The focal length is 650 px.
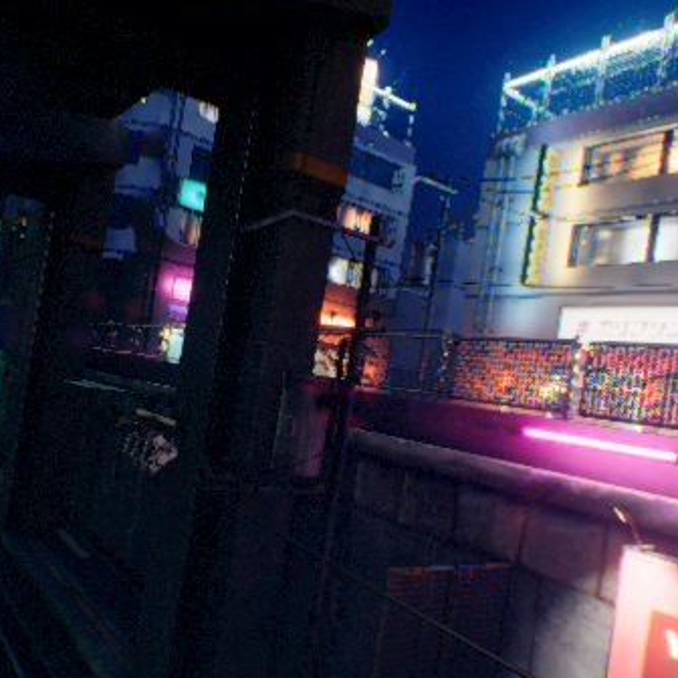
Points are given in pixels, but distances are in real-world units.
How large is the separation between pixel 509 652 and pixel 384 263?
99.5 feet

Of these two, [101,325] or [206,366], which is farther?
[101,325]

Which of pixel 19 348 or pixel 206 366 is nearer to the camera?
pixel 206 366

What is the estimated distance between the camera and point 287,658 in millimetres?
13174

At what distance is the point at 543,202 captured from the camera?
26354mm

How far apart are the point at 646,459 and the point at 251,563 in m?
6.74

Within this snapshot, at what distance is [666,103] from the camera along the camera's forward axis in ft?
79.3

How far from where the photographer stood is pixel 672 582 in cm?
765

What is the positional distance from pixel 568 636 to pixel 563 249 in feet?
62.8

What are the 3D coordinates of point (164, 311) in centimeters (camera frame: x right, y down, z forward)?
(-837, -128, 2967)

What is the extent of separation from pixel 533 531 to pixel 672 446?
2.14m

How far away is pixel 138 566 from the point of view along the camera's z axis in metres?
19.1

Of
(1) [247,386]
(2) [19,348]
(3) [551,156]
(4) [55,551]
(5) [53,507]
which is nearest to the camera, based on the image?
(1) [247,386]

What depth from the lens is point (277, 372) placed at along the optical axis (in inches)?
472

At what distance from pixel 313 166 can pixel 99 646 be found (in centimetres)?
1206

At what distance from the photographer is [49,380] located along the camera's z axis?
22086 mm

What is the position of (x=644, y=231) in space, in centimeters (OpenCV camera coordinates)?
(1052, -374, 2497)

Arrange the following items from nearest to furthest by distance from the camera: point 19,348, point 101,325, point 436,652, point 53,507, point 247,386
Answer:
point 436,652
point 247,386
point 53,507
point 101,325
point 19,348

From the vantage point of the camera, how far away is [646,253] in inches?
940

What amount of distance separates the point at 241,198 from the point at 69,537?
16567mm

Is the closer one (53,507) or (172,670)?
(172,670)

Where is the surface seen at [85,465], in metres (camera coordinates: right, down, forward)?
(-9.98, 4.94, 23.87)

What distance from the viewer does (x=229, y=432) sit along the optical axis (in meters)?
12.0
